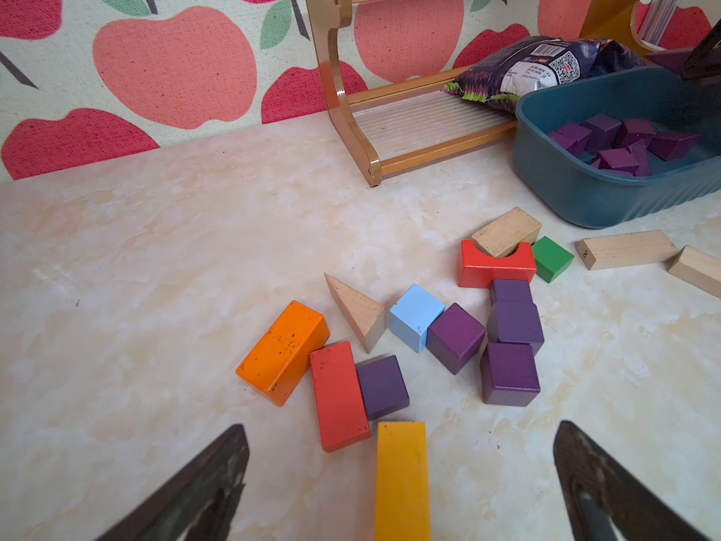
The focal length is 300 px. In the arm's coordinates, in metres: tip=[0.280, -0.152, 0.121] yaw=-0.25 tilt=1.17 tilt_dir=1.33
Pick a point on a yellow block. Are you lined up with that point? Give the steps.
Yellow block: pixel (401, 477)
Where the gripper would land if lowered straight down: (403, 480)
Gap right in the picture ≈ 0.000 m
Gap up in the picture ≈ 0.001 m
Picture right, in the arm's axes = (cos(yaw), sin(yaw)) = (cos(-0.25), sin(-0.25)) = (0.969, -0.247)
Picture up, in the arm's axes = (-sin(yaw), cos(yaw)) = (0.247, 0.969)
Move = gap right * picture right + gap up * picture up = 0.000 * (0.969, -0.247) + 0.001 * (0.247, 0.969) = (0.000, 0.001) m
New position = tip + move = (0.280, -0.152) + (0.000, 0.001) = (0.280, -0.151) m
Distance to move = sqrt(0.000^2 + 0.001^2) = 0.001 m
Lined up (within 0.02 m)? 0.001 < 0.02, so yes
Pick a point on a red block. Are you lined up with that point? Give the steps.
Red block: pixel (337, 397)
Where the gripper would land if lowered straight down: (403, 480)
Gap right in the picture ≈ -0.042 m
Gap up in the picture ≈ 0.042 m
Picture right, in the arm's axes = (cos(yaw), sin(yaw)) = (cos(-0.25), sin(-0.25)) = (0.969, -0.247)
Picture up, in the arm's axes = (-sin(yaw), cos(yaw)) = (0.247, 0.969)
Move = gap right * picture right + gap up * picture up = -0.042 * (0.969, -0.247) + 0.042 * (0.247, 0.969) = (-0.030, 0.051) m
New position = tip + move = (0.280, -0.152) + (-0.030, 0.051) = (0.250, -0.101) m
Distance to move = sqrt((-0.030)^2 + 0.051^2) = 0.059 m
Lined up (within 0.02 m)? 0.059 >= 0.02, so no
